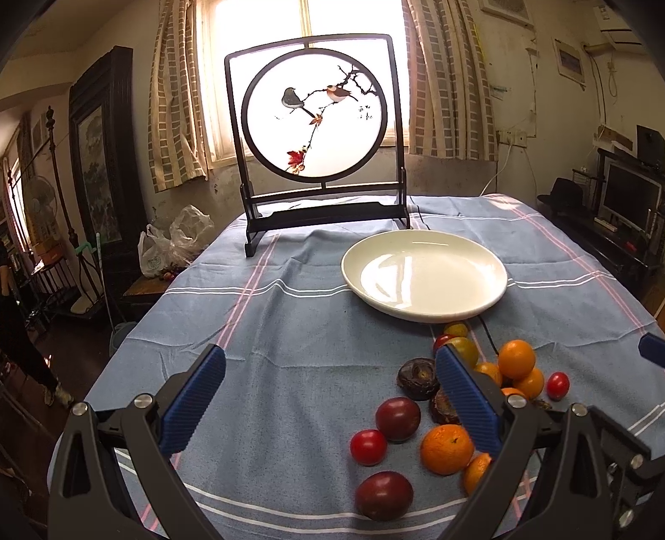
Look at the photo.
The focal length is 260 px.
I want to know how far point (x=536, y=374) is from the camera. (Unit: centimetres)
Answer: 17.9
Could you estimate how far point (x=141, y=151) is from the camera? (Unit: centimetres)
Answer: 112.7
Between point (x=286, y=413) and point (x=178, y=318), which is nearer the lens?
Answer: point (x=286, y=413)
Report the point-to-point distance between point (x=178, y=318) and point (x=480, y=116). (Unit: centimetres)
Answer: 126.3
